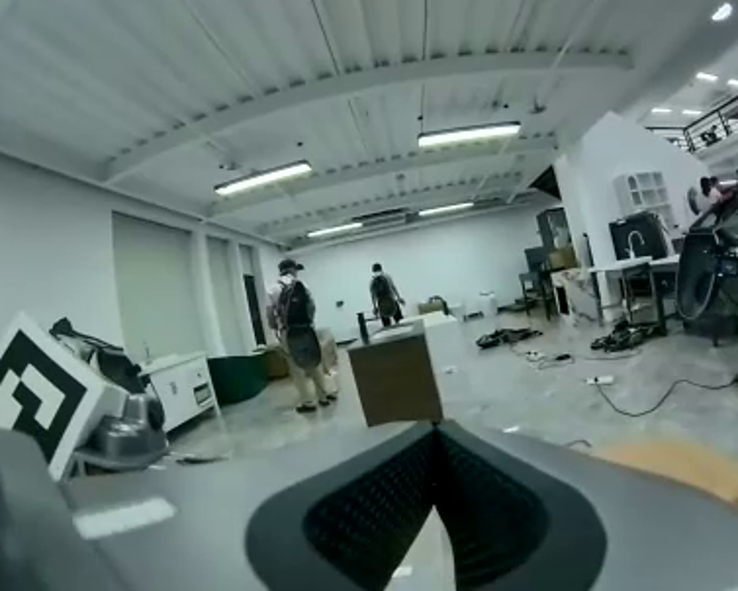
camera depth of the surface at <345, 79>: 2.1 m
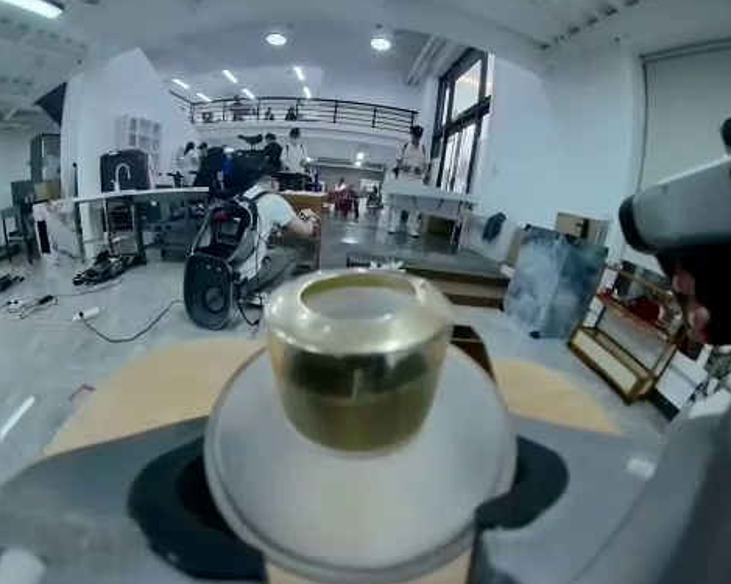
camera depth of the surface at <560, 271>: 1.4 m
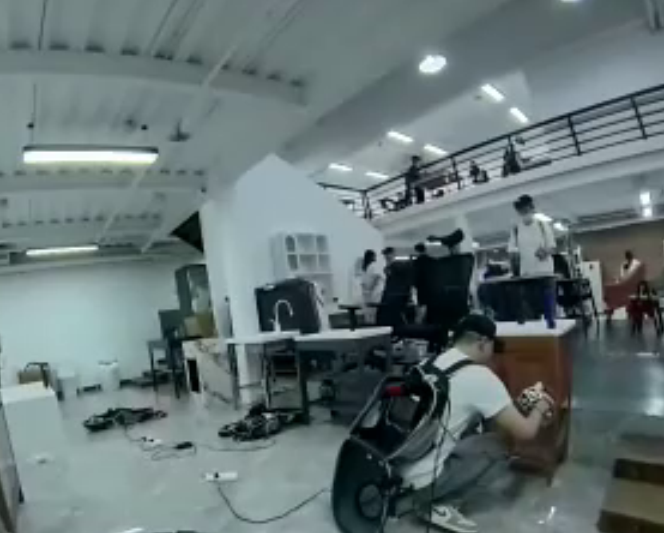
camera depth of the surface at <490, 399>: 1.4 m
